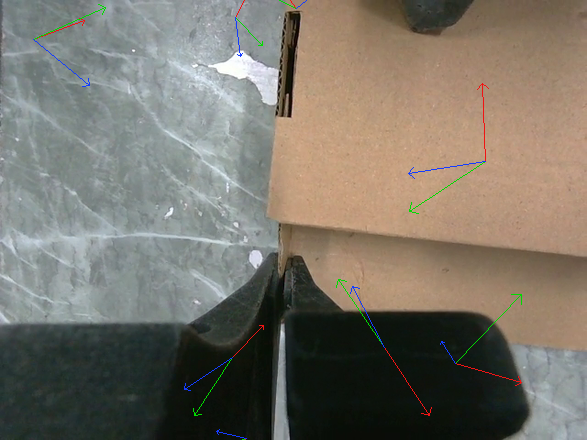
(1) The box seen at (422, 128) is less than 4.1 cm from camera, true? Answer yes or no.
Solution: no
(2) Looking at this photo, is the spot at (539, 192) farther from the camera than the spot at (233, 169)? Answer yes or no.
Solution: no
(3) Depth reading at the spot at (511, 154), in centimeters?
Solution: 10.2 cm
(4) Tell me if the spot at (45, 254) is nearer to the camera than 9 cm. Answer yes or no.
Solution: no
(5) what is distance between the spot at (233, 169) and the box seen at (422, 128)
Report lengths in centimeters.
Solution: 9.1 cm
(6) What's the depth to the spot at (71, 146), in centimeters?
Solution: 17.2 cm
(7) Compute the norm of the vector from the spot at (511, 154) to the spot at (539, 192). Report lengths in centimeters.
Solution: 1.4 cm
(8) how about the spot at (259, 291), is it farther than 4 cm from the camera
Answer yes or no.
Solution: yes
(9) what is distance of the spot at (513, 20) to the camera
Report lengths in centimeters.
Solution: 9.9 cm
